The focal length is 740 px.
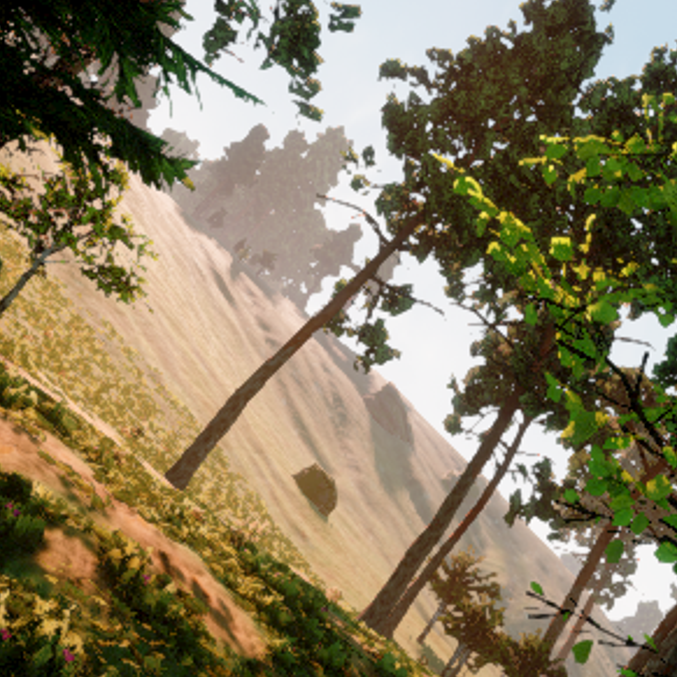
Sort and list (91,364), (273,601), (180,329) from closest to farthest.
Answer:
(273,601) < (91,364) < (180,329)

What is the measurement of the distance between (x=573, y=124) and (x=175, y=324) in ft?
111

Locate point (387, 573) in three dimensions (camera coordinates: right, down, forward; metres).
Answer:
(4.74, 22.77, 68.51)

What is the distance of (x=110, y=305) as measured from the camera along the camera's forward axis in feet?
132

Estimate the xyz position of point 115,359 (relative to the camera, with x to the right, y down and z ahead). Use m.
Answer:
(-10.26, 1.28, 35.66)

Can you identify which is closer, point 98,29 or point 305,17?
point 98,29

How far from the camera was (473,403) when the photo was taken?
36083mm

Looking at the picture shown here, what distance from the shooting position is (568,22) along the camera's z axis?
29333 mm

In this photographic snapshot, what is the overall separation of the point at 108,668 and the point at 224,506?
24.2 meters

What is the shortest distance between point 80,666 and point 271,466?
145 ft

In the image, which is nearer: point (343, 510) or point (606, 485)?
point (606, 485)

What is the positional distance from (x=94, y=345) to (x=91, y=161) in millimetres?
29745

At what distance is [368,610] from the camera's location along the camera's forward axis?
28.2 metres

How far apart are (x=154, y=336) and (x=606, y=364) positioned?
4089 centimetres

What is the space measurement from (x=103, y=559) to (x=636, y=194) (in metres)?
7.46

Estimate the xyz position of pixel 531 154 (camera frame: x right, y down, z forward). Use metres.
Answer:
(6.96, -6.28, 27.55)

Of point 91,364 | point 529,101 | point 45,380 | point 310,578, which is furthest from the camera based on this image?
point 310,578

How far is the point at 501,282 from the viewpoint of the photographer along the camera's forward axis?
2855 centimetres

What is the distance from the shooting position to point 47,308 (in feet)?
105

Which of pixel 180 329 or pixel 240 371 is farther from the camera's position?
pixel 240 371

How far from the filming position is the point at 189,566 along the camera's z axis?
1086cm

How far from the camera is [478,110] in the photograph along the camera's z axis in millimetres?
25521

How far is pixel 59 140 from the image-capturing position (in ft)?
17.8
